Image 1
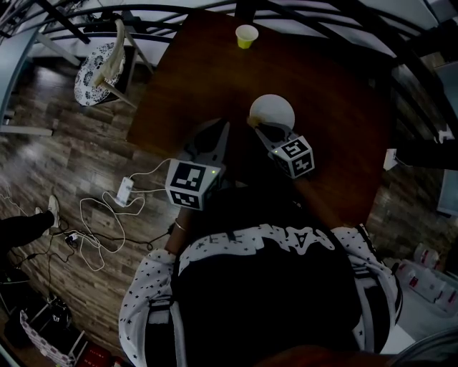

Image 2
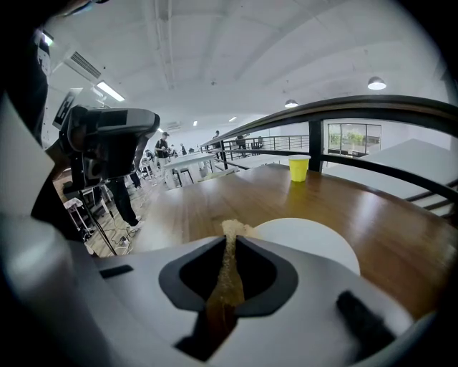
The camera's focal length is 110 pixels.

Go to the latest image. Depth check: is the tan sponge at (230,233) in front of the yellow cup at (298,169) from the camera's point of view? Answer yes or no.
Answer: yes
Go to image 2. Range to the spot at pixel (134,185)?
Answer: Its depth is about 3274 millimetres.
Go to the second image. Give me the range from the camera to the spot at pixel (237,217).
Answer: 208 millimetres.
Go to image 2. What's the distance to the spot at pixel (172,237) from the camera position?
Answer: Roughly 172 millimetres from the viewpoint.
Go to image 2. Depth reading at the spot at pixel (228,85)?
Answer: Estimated at 3071 millimetres.
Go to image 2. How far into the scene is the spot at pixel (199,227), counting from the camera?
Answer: Its depth is about 195 millimetres.
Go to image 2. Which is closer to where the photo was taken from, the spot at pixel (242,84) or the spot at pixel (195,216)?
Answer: Should be the spot at pixel (195,216).
